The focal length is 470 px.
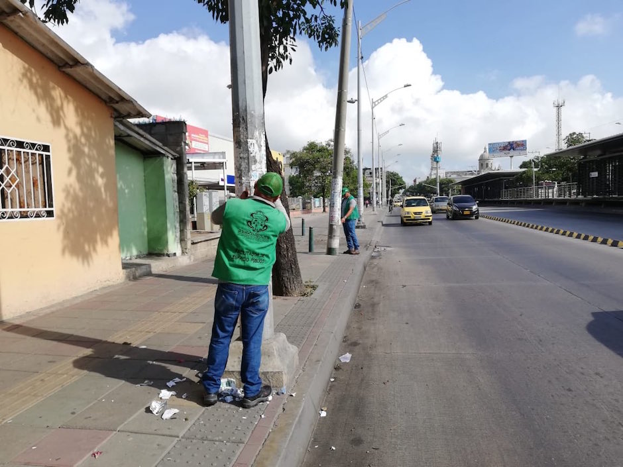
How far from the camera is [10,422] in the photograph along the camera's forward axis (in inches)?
128

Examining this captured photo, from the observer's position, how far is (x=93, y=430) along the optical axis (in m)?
3.14

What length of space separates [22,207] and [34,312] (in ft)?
4.62

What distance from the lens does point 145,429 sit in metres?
3.12

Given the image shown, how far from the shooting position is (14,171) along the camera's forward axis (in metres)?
6.24

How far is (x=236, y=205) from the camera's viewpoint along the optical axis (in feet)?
11.2

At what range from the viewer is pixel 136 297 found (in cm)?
727

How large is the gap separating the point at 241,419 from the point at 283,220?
4.77ft

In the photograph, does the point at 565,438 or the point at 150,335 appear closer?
the point at 565,438

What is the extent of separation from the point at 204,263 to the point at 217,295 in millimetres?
8201

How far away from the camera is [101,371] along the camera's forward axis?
13.8 ft

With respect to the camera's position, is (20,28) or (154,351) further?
(20,28)

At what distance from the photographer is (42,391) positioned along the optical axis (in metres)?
3.78

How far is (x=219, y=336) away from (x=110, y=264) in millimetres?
5355

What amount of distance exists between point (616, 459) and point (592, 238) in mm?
13569

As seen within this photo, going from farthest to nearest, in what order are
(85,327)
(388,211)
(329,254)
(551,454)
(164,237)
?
(388,211)
(329,254)
(164,237)
(85,327)
(551,454)

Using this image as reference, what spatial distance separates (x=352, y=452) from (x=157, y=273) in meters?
7.28

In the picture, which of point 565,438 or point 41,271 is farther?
point 41,271

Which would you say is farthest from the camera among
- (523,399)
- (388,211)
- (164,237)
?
(388,211)

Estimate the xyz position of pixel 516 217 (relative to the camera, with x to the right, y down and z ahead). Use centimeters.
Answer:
(1255, -97, 2903)

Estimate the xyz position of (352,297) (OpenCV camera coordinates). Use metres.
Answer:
(0.66, 1.04, 7.69)

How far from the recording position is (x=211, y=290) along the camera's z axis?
7.85m

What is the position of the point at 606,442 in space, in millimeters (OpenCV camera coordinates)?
(1990, 1407, 3197)
